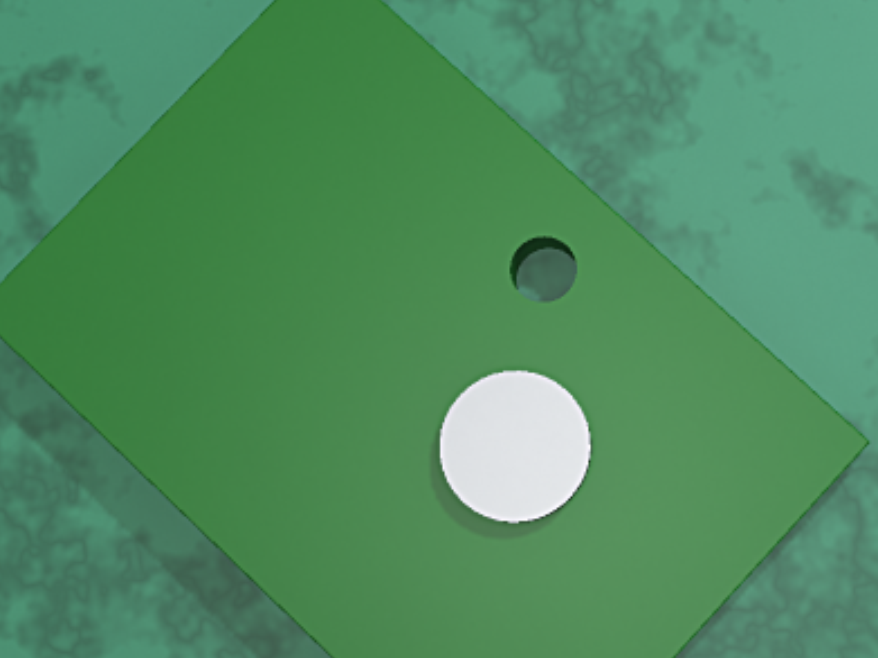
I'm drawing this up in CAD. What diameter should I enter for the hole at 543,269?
0.7 inches
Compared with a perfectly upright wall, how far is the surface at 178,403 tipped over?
90 deg
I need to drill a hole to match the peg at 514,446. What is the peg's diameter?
1.5 inches
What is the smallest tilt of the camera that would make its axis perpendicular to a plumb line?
79 deg
